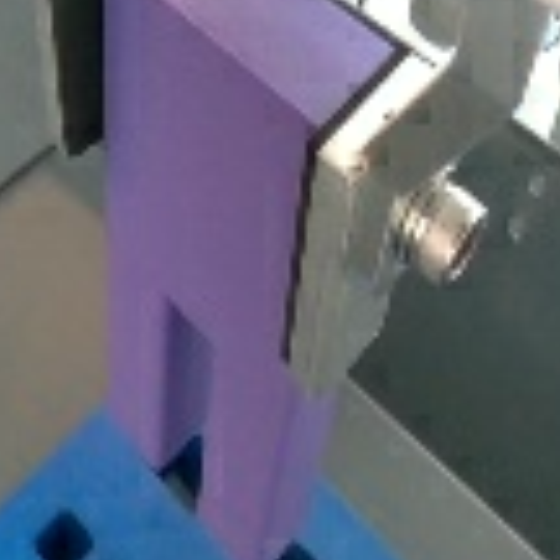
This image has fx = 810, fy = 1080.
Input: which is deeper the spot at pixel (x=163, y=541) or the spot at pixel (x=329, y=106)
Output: I'd go with the spot at pixel (x=163, y=541).
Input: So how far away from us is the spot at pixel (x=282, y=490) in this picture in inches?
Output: Roughly 6.5 in.
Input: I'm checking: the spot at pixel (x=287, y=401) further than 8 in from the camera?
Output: no
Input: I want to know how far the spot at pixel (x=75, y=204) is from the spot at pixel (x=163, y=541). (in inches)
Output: Roughly 9.2 in in a straight line.
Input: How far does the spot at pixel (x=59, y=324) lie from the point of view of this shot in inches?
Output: It's about 19.7 in away.
